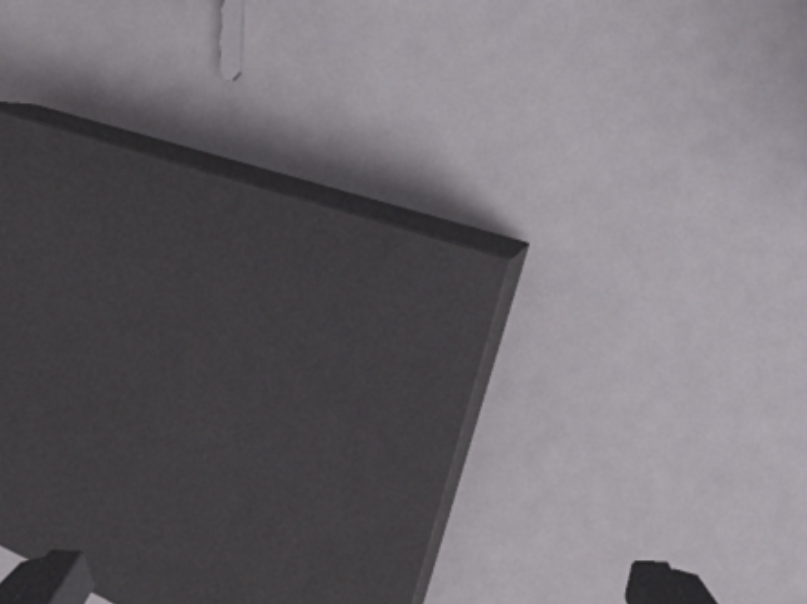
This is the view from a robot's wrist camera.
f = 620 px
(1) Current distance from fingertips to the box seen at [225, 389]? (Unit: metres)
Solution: 0.118 metres
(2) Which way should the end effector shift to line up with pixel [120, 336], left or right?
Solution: left
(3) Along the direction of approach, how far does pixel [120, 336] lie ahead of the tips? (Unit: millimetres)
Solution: 116 millimetres
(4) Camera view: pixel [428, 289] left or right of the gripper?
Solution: right
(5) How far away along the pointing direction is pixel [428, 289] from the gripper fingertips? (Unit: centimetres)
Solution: 8.6 centimetres
